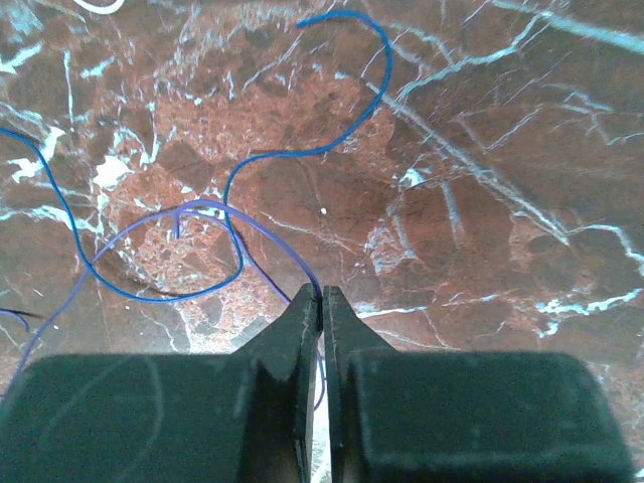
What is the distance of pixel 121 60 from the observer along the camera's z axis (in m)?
0.217

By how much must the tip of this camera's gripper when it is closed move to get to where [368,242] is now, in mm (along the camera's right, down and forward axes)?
(30, -19, 71)

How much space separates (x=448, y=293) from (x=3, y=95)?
27.7 centimetres

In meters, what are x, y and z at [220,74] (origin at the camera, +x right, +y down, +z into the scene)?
(-0.057, -0.092, 0.214)

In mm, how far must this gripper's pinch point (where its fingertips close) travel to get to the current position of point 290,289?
79

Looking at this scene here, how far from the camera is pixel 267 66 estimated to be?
21.2 cm

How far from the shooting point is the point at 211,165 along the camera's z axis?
0.221 metres

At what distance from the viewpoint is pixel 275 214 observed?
0.221m

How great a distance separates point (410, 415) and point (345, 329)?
66 millimetres

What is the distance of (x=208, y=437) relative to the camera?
0.030 metres

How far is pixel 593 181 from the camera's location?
8.14 inches

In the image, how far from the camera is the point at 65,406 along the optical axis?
1.23 inches

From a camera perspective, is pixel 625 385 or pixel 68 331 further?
pixel 68 331

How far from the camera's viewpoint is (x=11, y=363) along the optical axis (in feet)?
0.804

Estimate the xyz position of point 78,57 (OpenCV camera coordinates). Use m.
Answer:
(-0.137, -0.104, 0.218)

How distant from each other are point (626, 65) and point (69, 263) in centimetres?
32.4

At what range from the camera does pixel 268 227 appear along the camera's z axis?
22.3cm

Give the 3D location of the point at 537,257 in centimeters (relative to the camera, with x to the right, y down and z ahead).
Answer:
(11.6, 0.7, 21.4)

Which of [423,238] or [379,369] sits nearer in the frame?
[379,369]

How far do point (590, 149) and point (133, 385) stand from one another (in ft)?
0.787

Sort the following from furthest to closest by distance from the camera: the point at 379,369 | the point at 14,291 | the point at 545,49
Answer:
the point at 14,291 → the point at 545,49 → the point at 379,369

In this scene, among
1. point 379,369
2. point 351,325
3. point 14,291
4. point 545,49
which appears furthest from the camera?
point 14,291

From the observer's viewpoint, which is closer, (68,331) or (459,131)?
(459,131)

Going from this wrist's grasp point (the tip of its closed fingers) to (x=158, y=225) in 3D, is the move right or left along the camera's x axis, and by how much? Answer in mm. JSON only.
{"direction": "left", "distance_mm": 90}

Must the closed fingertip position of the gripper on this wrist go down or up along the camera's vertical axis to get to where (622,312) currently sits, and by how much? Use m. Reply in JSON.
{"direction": "down", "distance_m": 0.019}

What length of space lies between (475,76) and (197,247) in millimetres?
177

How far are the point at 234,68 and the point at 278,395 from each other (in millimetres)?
206
